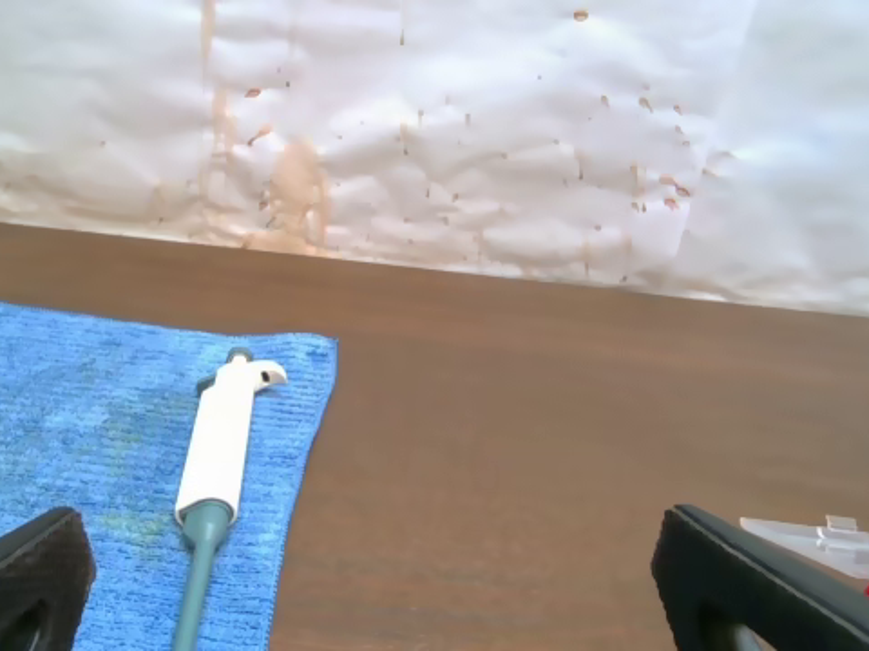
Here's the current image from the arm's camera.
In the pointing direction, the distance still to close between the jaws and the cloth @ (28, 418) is 21.7 cm.
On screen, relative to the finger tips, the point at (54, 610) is lower.
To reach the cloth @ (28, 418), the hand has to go left.
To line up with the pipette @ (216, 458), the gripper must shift left.
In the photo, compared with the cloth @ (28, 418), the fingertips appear lower.
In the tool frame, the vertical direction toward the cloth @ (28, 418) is down.
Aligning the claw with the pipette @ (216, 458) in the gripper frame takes 9.1 cm left and 13.6 cm down.
